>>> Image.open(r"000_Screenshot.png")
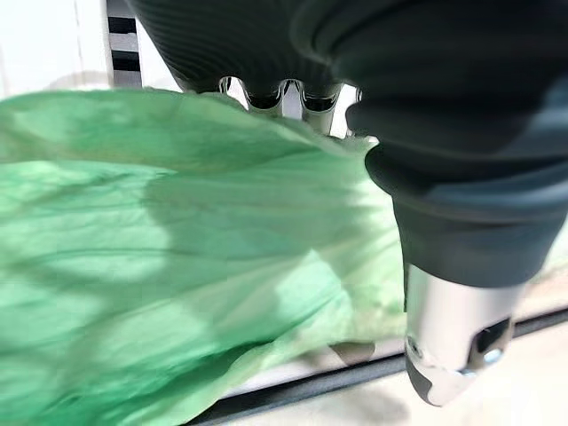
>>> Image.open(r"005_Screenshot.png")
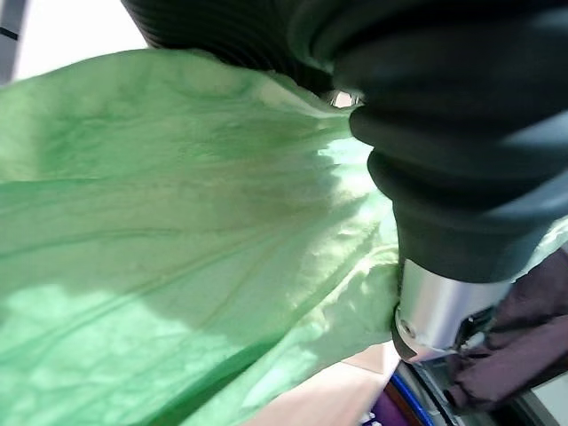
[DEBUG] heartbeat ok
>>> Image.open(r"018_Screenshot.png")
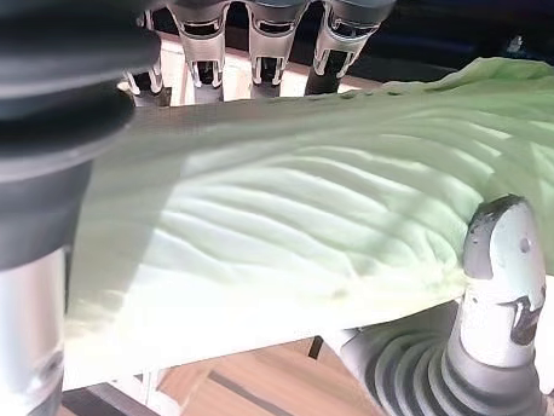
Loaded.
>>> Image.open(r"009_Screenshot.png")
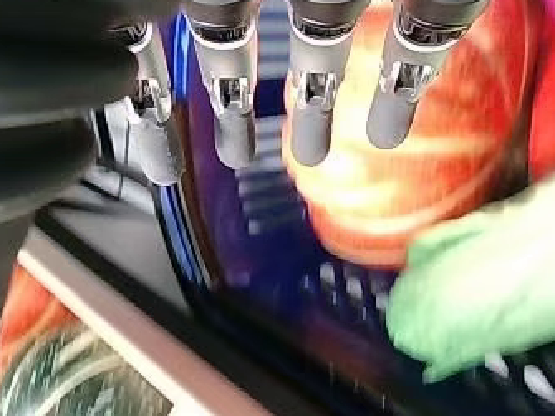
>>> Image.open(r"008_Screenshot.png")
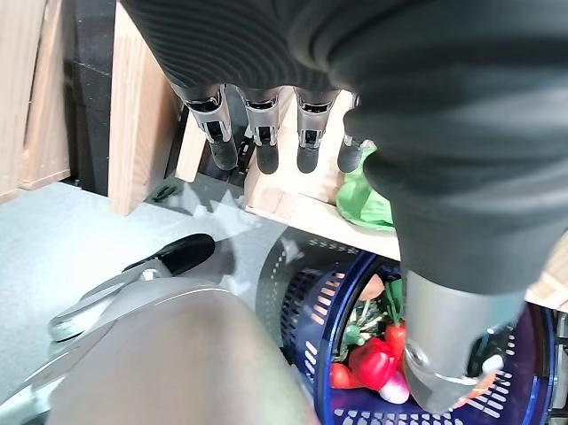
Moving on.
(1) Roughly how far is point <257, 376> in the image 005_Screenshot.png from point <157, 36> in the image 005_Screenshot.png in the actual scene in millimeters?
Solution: 110
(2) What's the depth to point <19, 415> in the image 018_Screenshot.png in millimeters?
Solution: 75
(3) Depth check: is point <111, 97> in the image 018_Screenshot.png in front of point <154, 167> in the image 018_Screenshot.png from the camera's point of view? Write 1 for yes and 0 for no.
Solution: 1
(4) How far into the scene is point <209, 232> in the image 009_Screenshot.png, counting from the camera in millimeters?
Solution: 412
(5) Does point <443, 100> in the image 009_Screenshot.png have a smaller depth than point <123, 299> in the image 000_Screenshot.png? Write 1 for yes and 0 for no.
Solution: 0
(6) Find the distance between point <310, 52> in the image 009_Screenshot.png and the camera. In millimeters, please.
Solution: 153
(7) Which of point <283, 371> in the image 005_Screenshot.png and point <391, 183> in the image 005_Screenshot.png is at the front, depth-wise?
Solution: point <391, 183> in the image 005_Screenshot.png
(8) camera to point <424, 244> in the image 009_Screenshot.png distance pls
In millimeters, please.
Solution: 314
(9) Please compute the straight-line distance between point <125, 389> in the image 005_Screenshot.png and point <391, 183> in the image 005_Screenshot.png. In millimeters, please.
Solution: 101
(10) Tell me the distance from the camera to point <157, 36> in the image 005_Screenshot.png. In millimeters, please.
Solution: 83
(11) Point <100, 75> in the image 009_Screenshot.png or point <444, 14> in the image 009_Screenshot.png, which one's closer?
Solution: point <100, 75> in the image 009_Screenshot.png
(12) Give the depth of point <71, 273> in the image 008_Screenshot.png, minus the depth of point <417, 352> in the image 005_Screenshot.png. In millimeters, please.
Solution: 495
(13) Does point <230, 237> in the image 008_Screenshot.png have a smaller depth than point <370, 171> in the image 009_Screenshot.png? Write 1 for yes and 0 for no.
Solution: 0
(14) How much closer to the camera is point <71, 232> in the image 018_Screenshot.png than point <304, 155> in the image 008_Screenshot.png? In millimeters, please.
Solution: 93
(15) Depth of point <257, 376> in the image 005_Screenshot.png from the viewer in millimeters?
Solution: 92
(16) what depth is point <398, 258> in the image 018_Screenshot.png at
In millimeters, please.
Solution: 108
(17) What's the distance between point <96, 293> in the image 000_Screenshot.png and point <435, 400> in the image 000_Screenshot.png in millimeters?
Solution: 116
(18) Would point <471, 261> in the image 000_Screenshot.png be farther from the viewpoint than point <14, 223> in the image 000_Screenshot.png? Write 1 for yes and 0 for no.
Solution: 0
